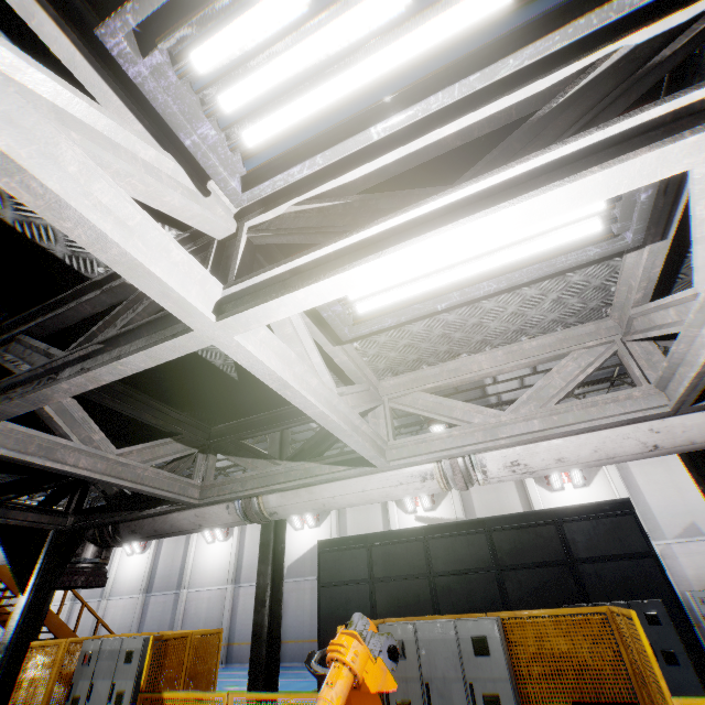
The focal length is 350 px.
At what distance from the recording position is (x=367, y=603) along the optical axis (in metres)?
11.3

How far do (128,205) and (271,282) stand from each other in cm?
51

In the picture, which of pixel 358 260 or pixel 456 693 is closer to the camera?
pixel 358 260

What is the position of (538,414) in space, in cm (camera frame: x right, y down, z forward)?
(136, 46, 259)

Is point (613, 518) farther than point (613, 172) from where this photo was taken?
Yes

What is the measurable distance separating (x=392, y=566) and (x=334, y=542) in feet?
7.49

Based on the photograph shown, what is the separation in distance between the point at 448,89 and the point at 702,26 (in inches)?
31.5

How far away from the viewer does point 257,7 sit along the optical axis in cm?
99

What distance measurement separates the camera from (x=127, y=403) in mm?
3117

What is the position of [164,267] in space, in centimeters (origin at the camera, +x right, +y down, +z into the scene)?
(-66, -30, 123)

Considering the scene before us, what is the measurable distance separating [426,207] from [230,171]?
75 cm

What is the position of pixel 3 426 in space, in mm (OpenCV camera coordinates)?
(-2237, 477, 2262)

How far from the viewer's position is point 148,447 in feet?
10.4

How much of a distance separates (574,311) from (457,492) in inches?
805

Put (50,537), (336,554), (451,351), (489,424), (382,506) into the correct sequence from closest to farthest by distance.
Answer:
(489,424)
(451,351)
(50,537)
(336,554)
(382,506)

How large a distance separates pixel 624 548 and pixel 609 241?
1142cm

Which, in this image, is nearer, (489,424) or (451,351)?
(489,424)

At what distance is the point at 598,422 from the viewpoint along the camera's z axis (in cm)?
239

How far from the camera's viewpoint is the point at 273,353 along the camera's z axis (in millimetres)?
1746

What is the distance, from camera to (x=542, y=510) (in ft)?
34.8

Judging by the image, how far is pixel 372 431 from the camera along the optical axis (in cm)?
269

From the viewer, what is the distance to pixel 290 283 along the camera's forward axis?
4.37 feet

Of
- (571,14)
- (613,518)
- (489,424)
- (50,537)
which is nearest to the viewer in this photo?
(571,14)
